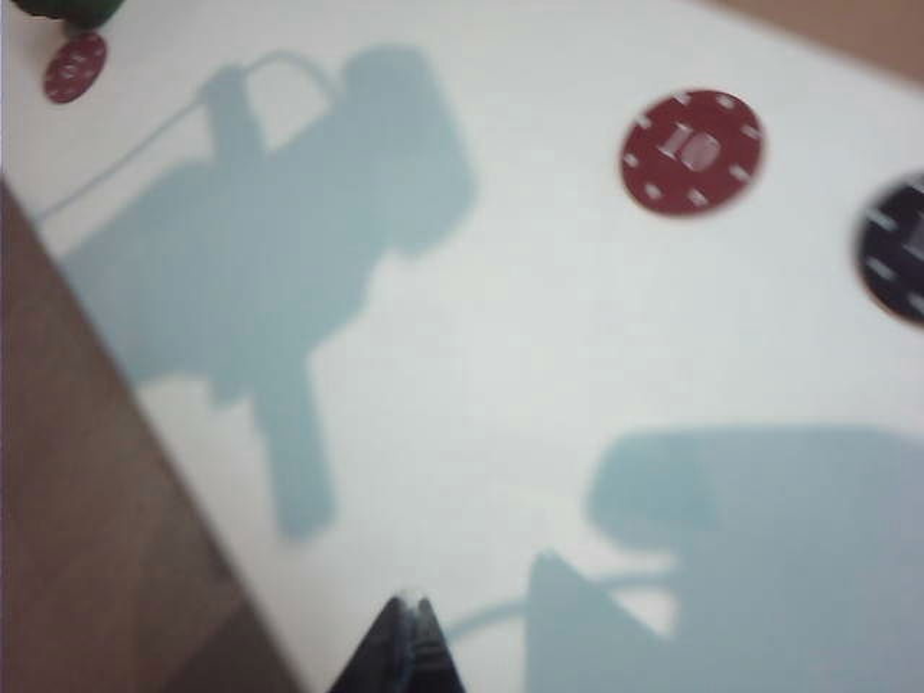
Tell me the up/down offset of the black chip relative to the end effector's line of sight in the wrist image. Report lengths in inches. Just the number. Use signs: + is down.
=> -0.9
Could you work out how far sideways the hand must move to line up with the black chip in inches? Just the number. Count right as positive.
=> 4.3
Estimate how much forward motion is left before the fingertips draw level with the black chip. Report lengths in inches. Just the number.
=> 3.6
